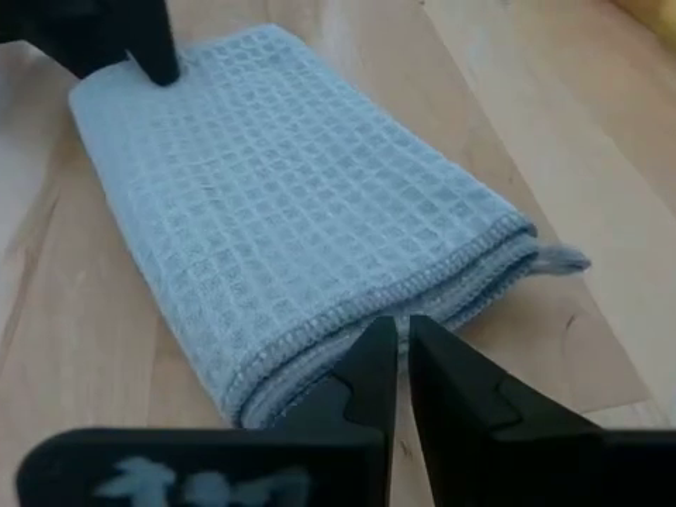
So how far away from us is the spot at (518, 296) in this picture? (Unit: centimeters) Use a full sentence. From the viewpoint of this photo, the spot at (518, 296) is 14.7 centimeters away.
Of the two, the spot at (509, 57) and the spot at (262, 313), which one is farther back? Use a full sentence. Of the pair the spot at (509, 57) and the spot at (262, 313), the one farther out is the spot at (509, 57).
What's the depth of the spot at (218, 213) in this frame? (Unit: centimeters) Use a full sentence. From the viewpoint of this photo, the spot at (218, 213) is 15.4 centimeters away.
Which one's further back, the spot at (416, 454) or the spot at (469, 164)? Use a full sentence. Of the spot at (416, 454) and the spot at (469, 164), the more remote from the camera is the spot at (469, 164).
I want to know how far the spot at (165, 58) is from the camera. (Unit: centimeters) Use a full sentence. The distance between the lens and the spot at (165, 58) is 20.2 centimeters.
